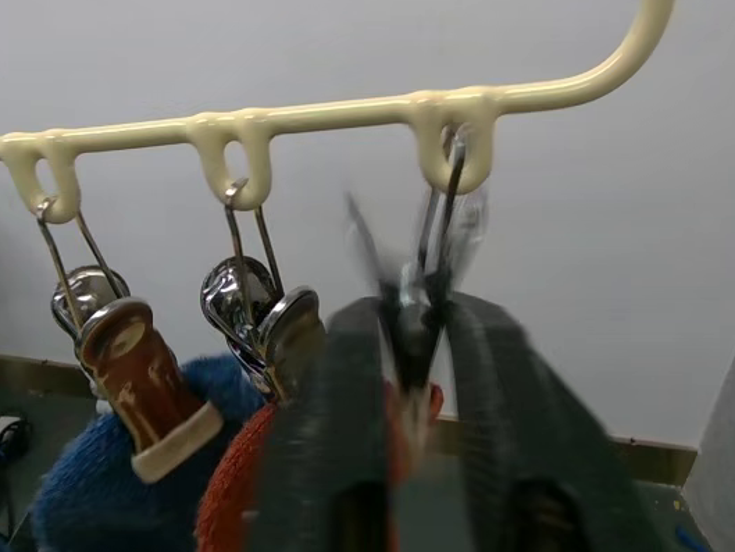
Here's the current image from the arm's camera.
**Question:** Compare point column 96, row 370 with point column 659, row 4: which one is closer to the camera? Return JSON.
**Answer:** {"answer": "point column 659, row 4"}

**Question:** Please compute the straight-line distance between the end clip at column 414, row 299 and point column 96, row 370. Use meters. A rough figure will do. Return JSON.
**Answer:** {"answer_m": 0.08}

**Question:** Need the farther of the end clip at column 414, row 299 and point column 286, row 307 from the camera. Return JSON.
**Answer:** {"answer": "point column 286, row 307"}

**Question:** Not the pixel distance, the real one: how far is point column 81, row 141 from point column 353, row 346? Use meters. A rough figure will do. Return JSON.
**Answer:** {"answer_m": 0.10}

**Question:** Depth estimate for point column 266, row 346, please. Use meters. A rough figure will do. Return JSON.
**Answer:** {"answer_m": 0.12}

**Question:** how far between point column 659, row 4 and point column 38, row 149
Use meters. A rough figure will do. Return JSON.
**Answer:** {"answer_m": 0.15}

